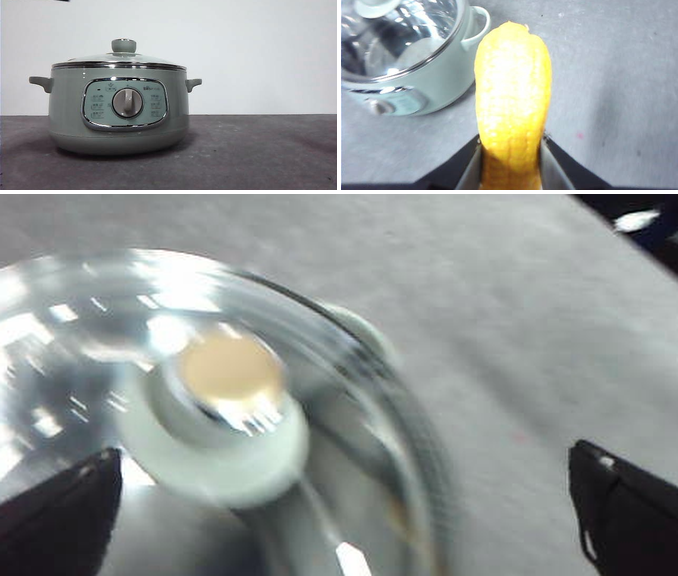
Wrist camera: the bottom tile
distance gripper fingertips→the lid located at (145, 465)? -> ~13.3 cm
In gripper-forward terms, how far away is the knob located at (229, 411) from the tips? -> ~9.4 cm
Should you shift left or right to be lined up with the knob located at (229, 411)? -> Left
